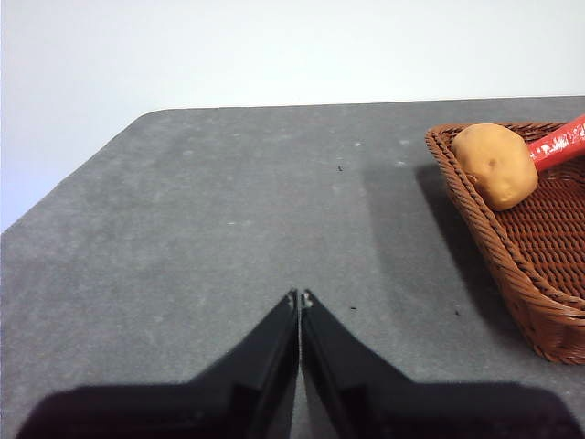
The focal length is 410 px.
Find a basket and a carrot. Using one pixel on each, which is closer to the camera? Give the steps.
Basket: at (512, 256), depth ≈ 24.6 cm
Carrot: at (559, 143), depth ≈ 39.8 cm
Depths: 24.6 < 39.8
Answer: basket
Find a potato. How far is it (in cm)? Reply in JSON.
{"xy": [494, 165], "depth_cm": 35.9}
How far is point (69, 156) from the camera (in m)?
0.784
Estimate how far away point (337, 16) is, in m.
0.668
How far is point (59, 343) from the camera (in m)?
0.281
